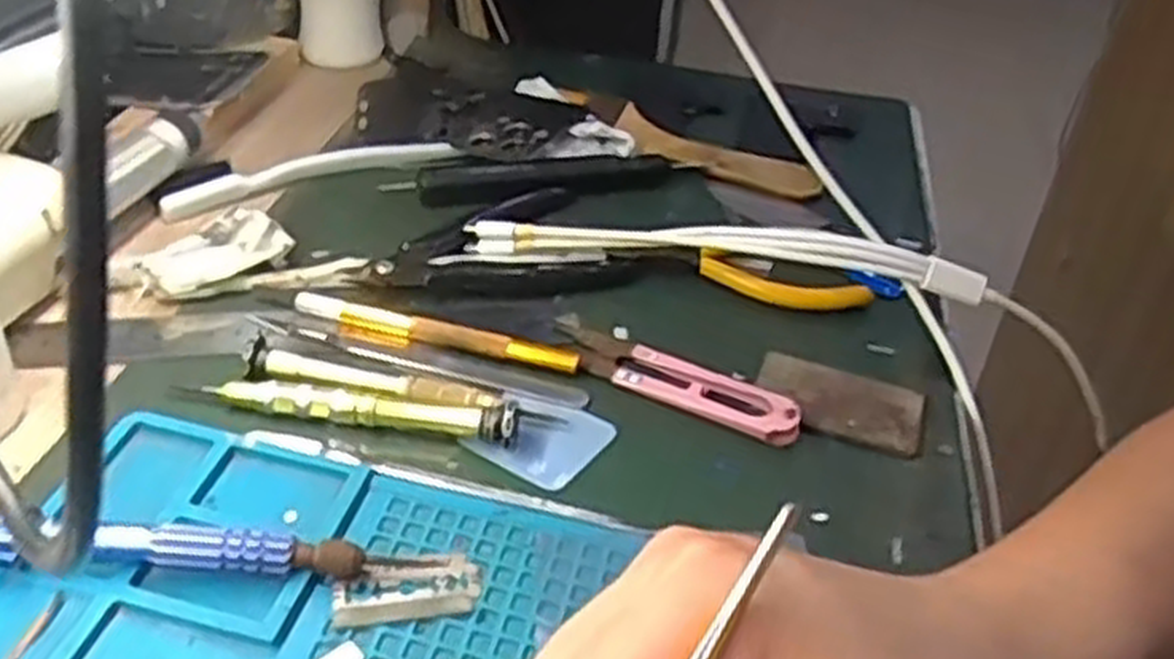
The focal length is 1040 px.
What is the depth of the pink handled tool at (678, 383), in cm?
39.1
